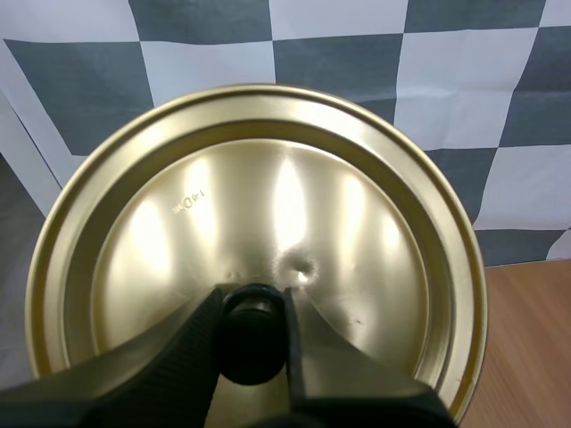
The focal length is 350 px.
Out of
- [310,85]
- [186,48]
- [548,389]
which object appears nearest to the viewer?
[186,48]

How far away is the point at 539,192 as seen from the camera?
0.538 m

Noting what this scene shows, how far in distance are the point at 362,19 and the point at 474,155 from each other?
0.256 meters

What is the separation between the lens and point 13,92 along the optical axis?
424 millimetres

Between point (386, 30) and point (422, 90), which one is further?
point (422, 90)

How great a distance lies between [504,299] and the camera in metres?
0.574

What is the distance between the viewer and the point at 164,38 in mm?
390

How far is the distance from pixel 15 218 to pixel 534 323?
7.525 ft

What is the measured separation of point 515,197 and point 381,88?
292 millimetres

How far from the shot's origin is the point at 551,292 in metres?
0.580

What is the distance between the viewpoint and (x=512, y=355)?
0.504 meters

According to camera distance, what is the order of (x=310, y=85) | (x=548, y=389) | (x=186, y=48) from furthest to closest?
(x=548, y=389) > (x=310, y=85) > (x=186, y=48)

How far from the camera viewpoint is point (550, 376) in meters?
0.480

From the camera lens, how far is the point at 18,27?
374 mm

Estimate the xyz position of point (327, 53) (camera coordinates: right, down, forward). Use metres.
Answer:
(0.043, -0.193, 0.416)

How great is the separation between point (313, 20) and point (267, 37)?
56mm

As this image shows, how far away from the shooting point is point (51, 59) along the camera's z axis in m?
0.395

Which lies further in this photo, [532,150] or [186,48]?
[532,150]

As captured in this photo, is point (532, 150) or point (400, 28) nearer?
point (400, 28)

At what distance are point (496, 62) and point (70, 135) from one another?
560 mm

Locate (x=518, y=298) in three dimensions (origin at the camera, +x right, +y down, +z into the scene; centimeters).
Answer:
(38.0, 14.2, 57.5)

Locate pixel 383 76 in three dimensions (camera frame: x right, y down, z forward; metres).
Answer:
(0.115, -0.173, 0.437)

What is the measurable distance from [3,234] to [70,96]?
182.3cm
